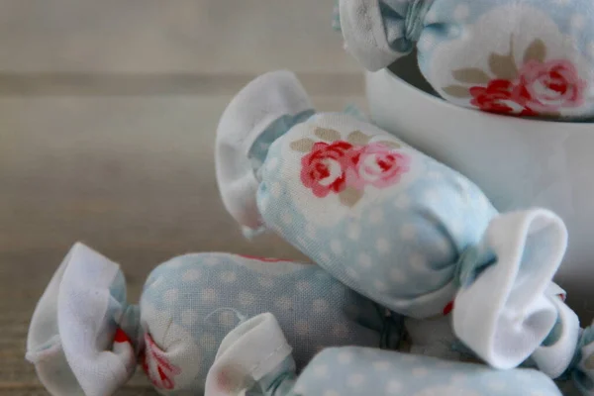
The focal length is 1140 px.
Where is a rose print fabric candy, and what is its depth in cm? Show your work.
Pixel: (388, 220)
Opposite edges: (222, 119), (554, 318)
Size in pixels = √((554 - 222)² + (318 - 119)²) = 387 px
Actual size ≈ 9.5 cm
Distance from the camera = focal length · actual size / size in pixels = 1140 · 9.5 / 387 = 28.0 cm
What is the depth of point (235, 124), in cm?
34.3
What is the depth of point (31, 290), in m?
0.385
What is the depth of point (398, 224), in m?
0.270
